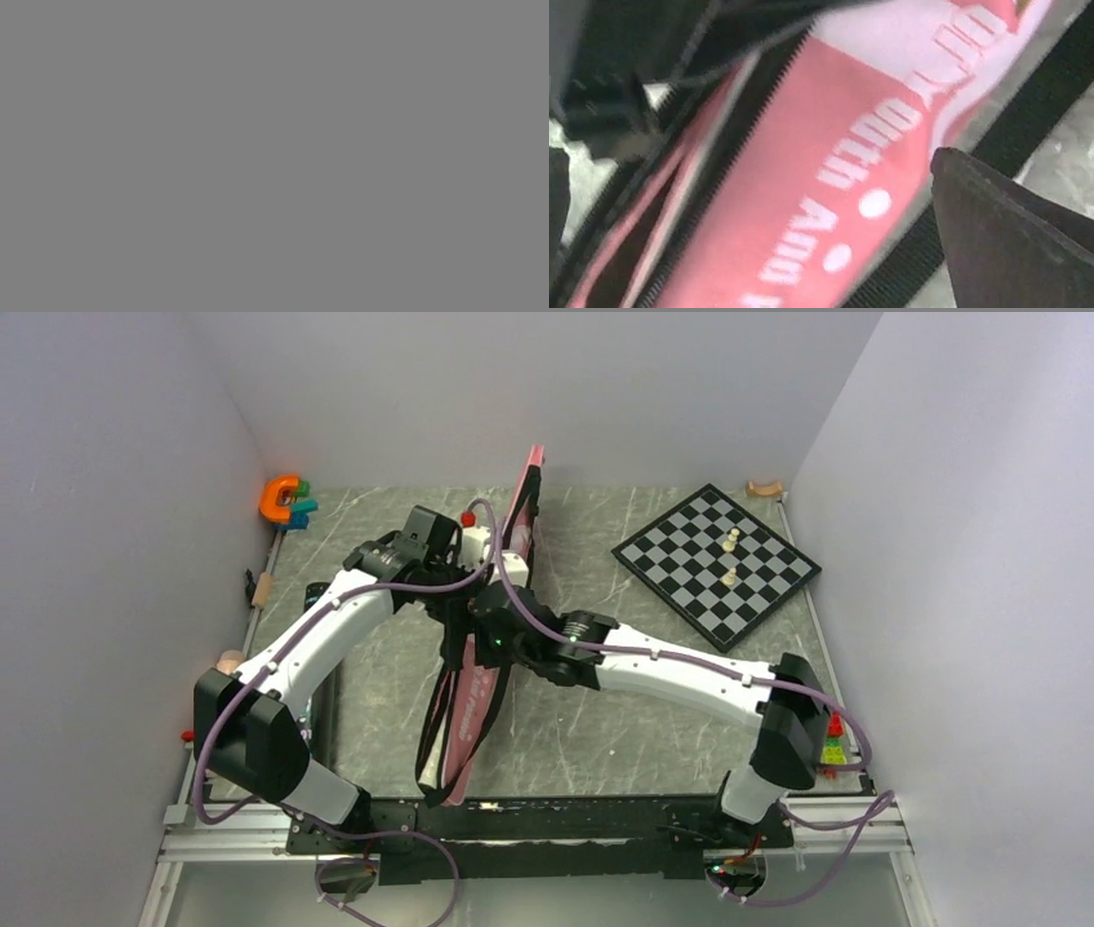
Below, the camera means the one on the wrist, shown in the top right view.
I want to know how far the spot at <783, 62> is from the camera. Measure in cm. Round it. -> 18 centimeters
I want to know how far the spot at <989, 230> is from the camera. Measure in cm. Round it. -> 11 centimeters
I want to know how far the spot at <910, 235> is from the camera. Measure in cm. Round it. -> 24 centimeters
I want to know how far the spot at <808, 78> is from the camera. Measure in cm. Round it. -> 18 centimeters
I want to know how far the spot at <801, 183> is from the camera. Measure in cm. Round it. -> 20 centimeters
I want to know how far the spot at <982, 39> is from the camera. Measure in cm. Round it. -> 19 centimeters
